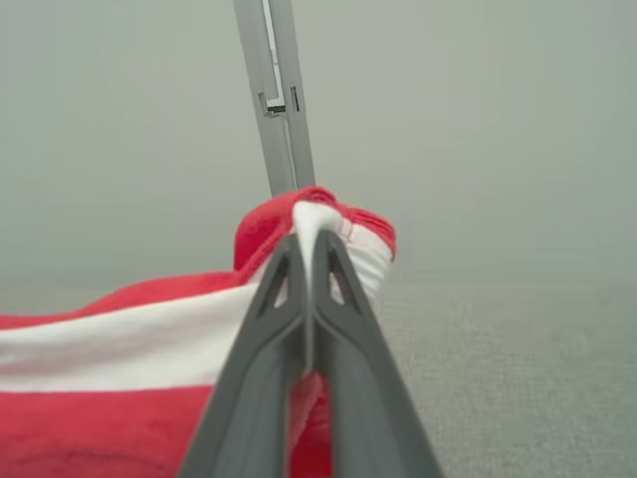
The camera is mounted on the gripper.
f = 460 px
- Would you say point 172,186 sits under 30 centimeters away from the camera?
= no
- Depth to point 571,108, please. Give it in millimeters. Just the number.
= 603
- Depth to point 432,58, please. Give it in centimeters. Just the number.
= 60.3
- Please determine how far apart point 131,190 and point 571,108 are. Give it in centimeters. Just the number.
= 66.3
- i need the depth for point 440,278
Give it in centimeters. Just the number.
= 74.8
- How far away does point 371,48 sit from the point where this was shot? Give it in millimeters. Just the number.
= 610
